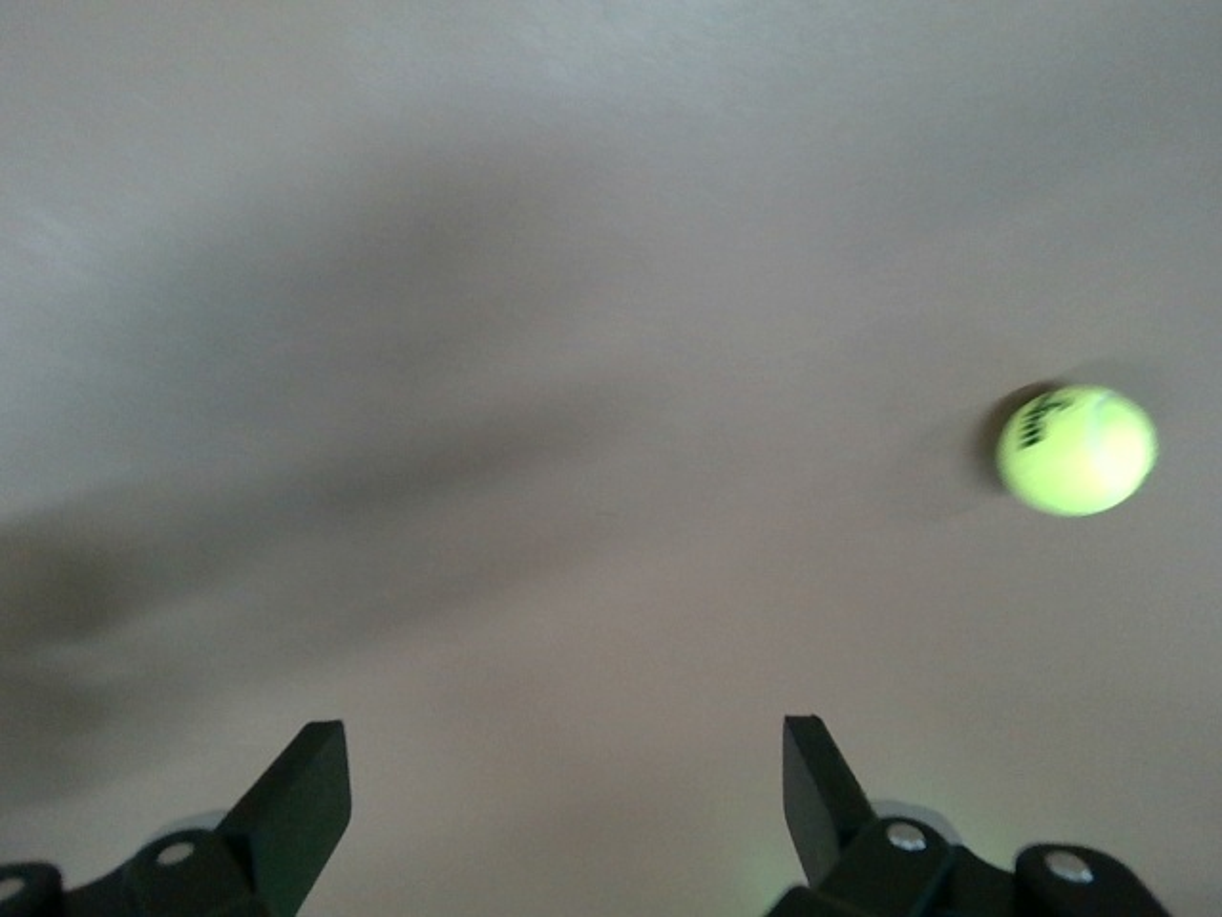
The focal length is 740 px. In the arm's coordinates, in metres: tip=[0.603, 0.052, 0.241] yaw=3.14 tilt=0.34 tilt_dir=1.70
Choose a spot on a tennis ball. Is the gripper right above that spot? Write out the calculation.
Tennis ball: pixel (1079, 447)
Going straight down, the gripper lands at: (566, 368)
Error right in the image ≈ 0.258 m
Error up in the image ≈ -0.034 m
Image right, in the arm's axes = (cos(yaw), sin(yaw)) = (cos(3.14), sin(3.14)) = (-1.000, 0.002)
Image up, in the arm's axes = (-sin(yaw), cos(yaw)) = (-0.002, -1.000)
Move = error right × image right + error up × image up = 0.258 × (-1.000, 0.002) + (-0.034) × (-0.002, -1.000) = (-0.258, 0.035) m
Target = tip + move = (0.603, 0.052) + (-0.258, 0.035) = (0.345, 0.087) m
Distance to move = √((-0.258)² + 0.035²) = 0.260 m
Lined up (within 0.02 m)? 0.260 ≥ 0.02, so no
